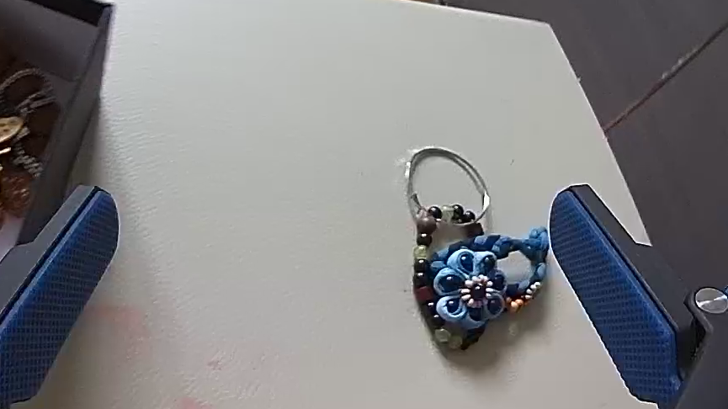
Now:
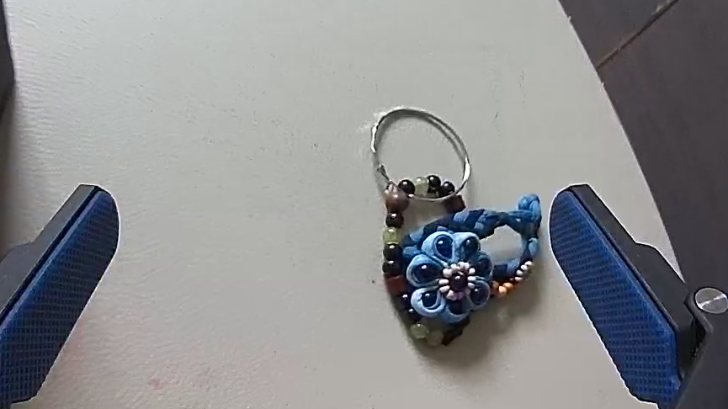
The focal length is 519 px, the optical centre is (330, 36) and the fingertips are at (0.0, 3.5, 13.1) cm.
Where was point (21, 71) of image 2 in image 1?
[103, 88]
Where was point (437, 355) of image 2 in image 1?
[456, 358]
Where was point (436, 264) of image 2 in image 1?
[459, 276]
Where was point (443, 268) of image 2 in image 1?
[465, 280]
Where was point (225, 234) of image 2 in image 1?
[278, 241]
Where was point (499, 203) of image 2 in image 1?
[513, 231]
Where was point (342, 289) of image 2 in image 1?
[378, 295]
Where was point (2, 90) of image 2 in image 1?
[93, 102]
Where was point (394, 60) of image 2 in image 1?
[422, 105]
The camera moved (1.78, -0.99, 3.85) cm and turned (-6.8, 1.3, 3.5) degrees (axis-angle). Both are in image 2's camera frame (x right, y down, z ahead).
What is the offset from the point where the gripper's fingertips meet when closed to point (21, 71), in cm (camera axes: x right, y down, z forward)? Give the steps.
Match in image 1: (103, 88)
Lens distortion: too large to triangulate
Depth ≈ 18.4 cm
Right of the camera ≈ -12.6 cm
Down from the camera ≈ 1.4 cm
From the fingertips = (right, down, depth) - fingertips = (-12.6, 1.4, 18.4) - (0.0, 3.5, 13.1) = (-12.6, -2.1, 5.3) cm
Between the fingers? no
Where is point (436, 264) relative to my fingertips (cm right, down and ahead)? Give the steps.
Match in image 1: (459, 276)
Lens distortion: too large to triangulate
Depth ≈ 18.6 cm
Right of the camera ≈ 4.1 cm
Down from the camera ≈ 8.9 cm
From the fingertips = (right, down, depth) - fingertips = (4.1, 8.9, 18.6) - (0.0, 3.5, 13.1) = (4.1, 5.4, 5.5) cm
Between the fingers? no
